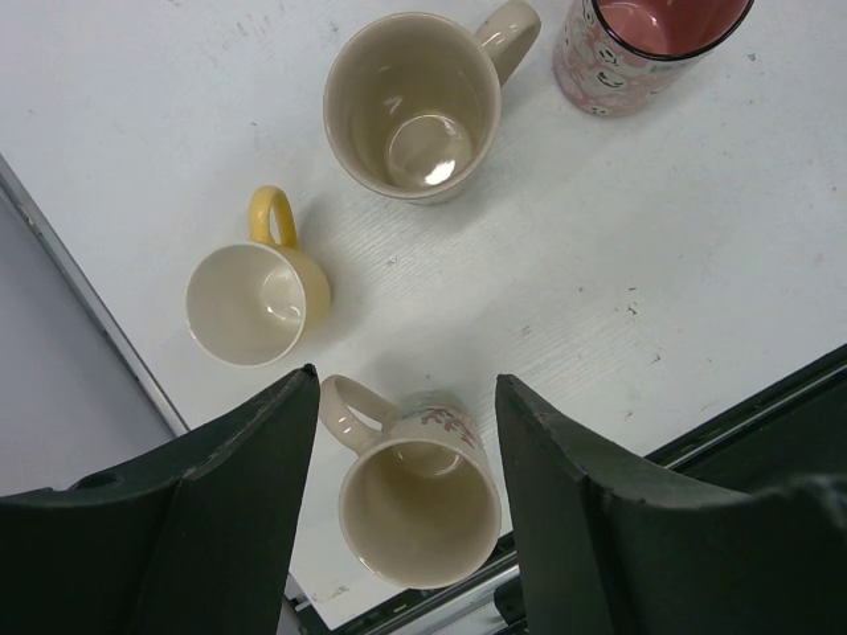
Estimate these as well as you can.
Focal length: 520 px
Q1. Looking from the camera, on which side of the pink mug at pixel (622, 49) would you fail to find the yellow mug at pixel (257, 294), left or right? Return JSON.
A1. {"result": "right"}

Q2. Which side of the yellow mug at pixel (257, 294) needs a block so the beige cup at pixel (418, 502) can't slide sideways into it, right or left, from the camera's view? Return JSON.
A2. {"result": "right"}

Q3. One person says the beige cup is left of the pink mug at pixel (622, 49) in the camera view; another says right. Which word did the correct person use: left or right? Return JSON.
A3. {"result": "left"}

Q4. In a y-up frame laid over the photo, is the y component of the offset vector from the beige cup toward the pink mug at pixel (622, 49) negative or positive? Return JSON.
A4. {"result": "positive"}

